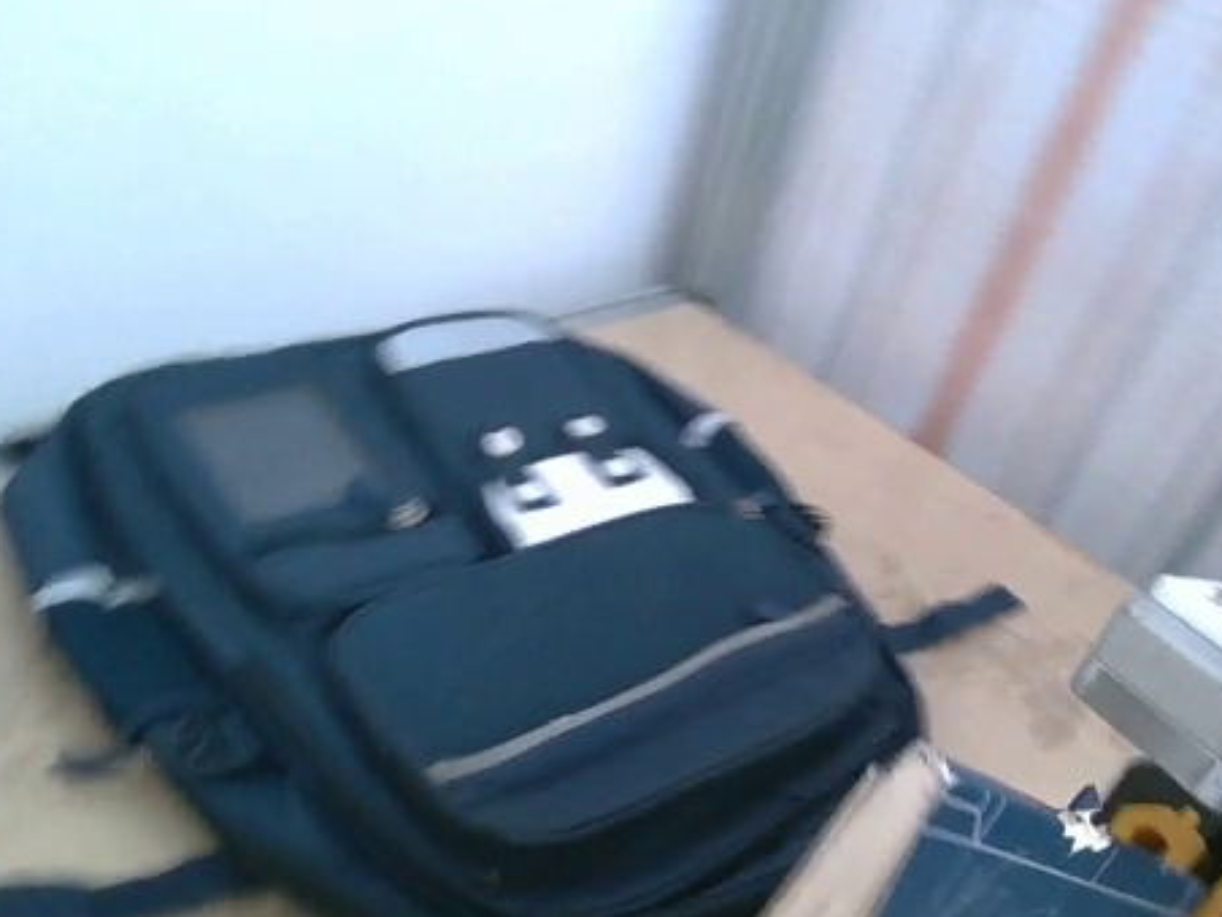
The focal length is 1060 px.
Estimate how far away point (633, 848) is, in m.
0.412
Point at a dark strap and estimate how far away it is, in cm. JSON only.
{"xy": [6, 912], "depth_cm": 37.4}
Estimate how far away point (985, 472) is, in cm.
89.7
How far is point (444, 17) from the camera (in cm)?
66.9
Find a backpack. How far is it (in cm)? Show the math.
Pixel: (506, 669)
Edges: (33, 607), (900, 746)
Size in pixels = sqrt((900 - 33)**2 + (746 - 607)**2) = 878 px
Actual size ~ 37.9 cm
Depth = focal length * actual size / size in pixels = 1060 * 37.9 / 878 = 45.8 cm
